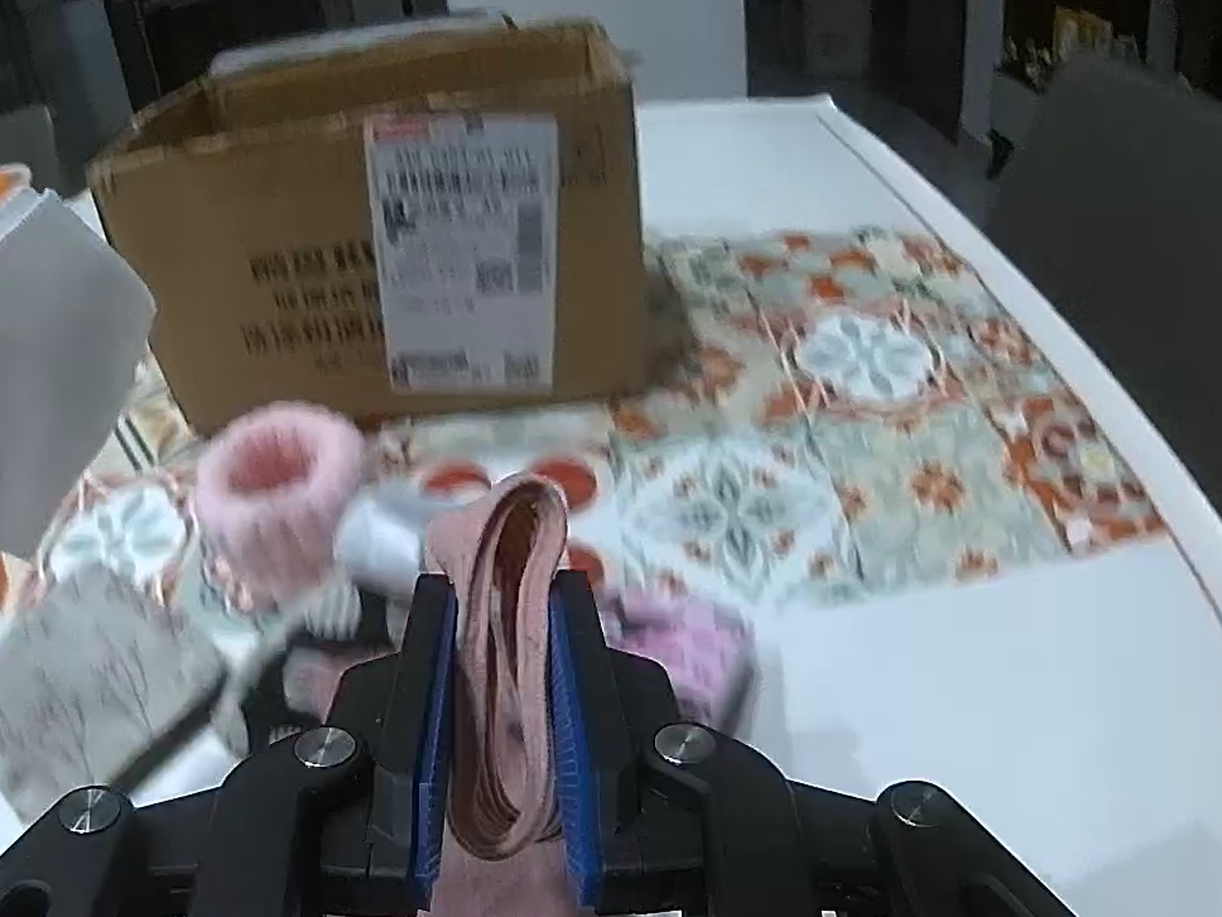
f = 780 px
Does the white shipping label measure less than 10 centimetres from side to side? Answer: yes
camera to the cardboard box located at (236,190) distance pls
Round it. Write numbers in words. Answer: twenty-nine centimetres
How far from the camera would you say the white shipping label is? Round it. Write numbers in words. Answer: twenty-nine centimetres
